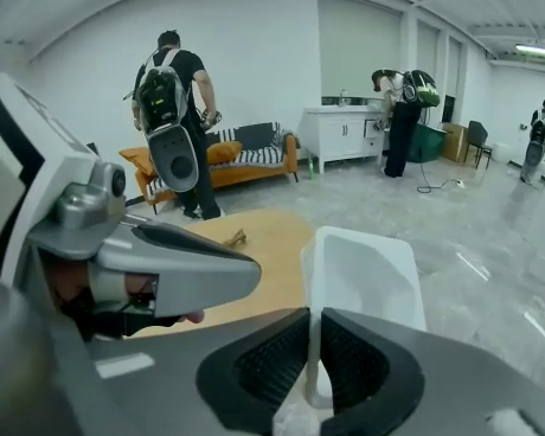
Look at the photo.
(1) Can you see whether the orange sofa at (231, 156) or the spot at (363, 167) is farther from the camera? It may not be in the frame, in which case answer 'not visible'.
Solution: the spot at (363, 167)
